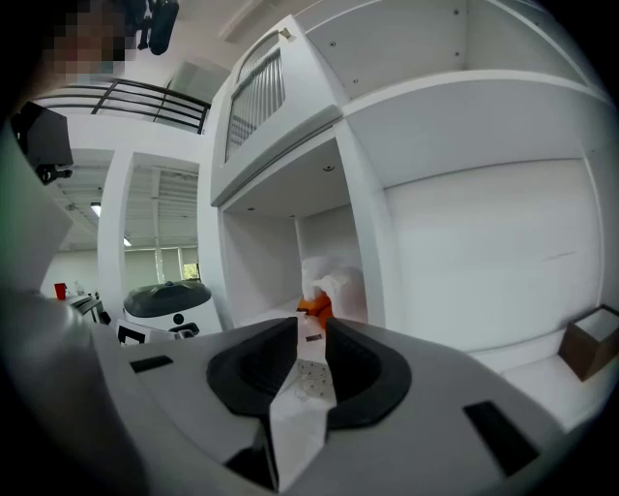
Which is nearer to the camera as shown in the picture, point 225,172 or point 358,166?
point 358,166

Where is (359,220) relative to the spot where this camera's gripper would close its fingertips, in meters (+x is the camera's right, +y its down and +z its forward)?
(0.047, -0.074, 0.011)

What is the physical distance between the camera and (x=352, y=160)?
11.8 cm

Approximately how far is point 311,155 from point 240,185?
0.136 metres

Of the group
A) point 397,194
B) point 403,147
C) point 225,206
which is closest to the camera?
point 403,147

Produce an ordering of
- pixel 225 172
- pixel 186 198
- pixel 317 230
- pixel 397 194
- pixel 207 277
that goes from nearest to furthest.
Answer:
pixel 225 172
pixel 397 194
pixel 317 230
pixel 207 277
pixel 186 198

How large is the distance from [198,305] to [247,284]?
0.632 meters

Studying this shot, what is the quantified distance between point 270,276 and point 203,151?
1851 millimetres

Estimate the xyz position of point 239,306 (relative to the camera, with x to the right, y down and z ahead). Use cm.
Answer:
(-14.7, 12.4, 27.0)

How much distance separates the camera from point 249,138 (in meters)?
0.183

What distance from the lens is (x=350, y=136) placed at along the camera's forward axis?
117mm

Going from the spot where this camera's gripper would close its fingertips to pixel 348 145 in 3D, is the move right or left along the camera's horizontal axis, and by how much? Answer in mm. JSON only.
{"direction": "right", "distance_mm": 42}

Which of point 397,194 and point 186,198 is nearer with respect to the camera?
point 397,194

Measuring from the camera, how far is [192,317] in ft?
1.936

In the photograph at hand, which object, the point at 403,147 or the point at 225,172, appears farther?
the point at 225,172

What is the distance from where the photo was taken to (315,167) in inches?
7.05

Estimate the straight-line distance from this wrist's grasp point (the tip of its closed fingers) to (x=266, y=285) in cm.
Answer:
25.0

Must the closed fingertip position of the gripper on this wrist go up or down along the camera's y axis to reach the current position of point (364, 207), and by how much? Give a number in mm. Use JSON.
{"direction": "up", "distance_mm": 85}

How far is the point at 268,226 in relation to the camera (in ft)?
1.196

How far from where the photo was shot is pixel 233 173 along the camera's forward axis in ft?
0.681

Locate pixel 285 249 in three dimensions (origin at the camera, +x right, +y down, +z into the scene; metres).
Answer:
(-0.071, 0.009, 0.406)

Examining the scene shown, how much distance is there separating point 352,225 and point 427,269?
0.675ft

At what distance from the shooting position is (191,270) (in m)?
4.619

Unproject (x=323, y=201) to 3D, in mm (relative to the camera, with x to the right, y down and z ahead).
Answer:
(28, -100, 315)

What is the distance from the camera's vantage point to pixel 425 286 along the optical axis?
0.903ft

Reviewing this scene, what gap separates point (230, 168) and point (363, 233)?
241 millimetres

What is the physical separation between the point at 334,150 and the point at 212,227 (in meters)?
1.138
